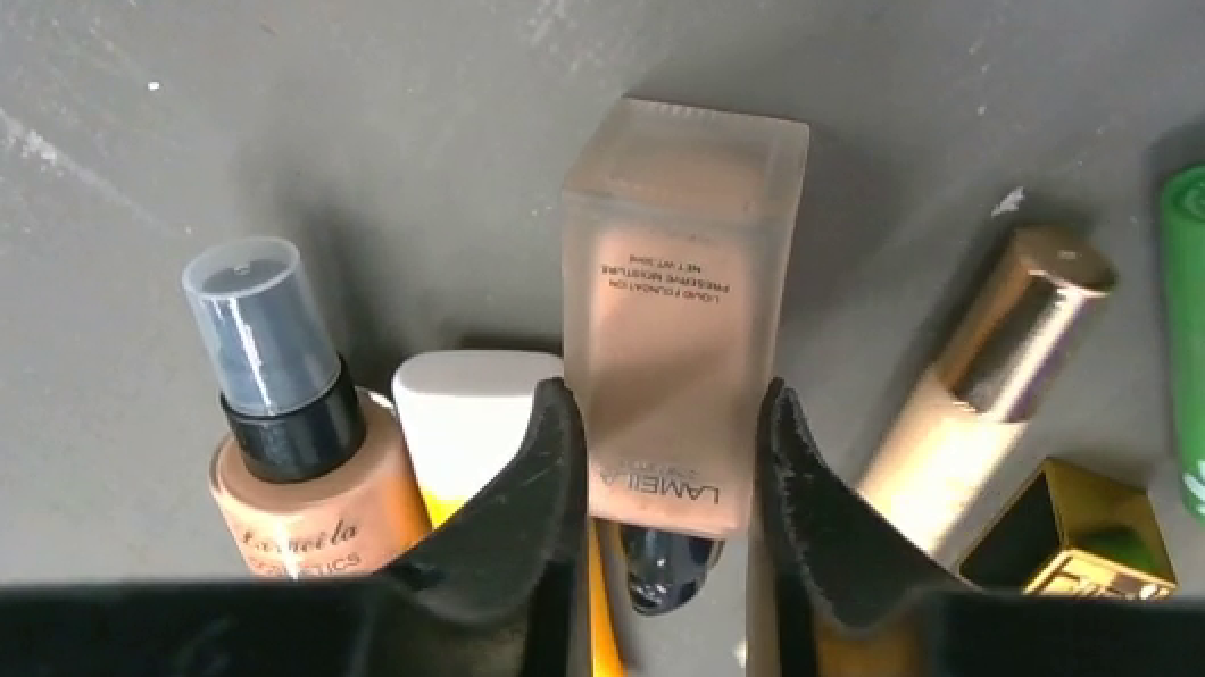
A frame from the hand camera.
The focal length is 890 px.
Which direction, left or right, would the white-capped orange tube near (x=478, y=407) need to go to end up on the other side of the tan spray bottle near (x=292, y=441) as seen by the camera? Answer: left
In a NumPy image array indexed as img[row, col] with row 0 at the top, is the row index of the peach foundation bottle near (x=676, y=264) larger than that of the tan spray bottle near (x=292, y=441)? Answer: no
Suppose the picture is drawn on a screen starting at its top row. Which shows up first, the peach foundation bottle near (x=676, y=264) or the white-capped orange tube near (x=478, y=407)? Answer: the peach foundation bottle
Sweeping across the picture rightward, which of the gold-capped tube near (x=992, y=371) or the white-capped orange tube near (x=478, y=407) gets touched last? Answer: the gold-capped tube
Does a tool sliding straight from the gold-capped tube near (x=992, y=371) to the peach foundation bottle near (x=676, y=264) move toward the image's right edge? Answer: no
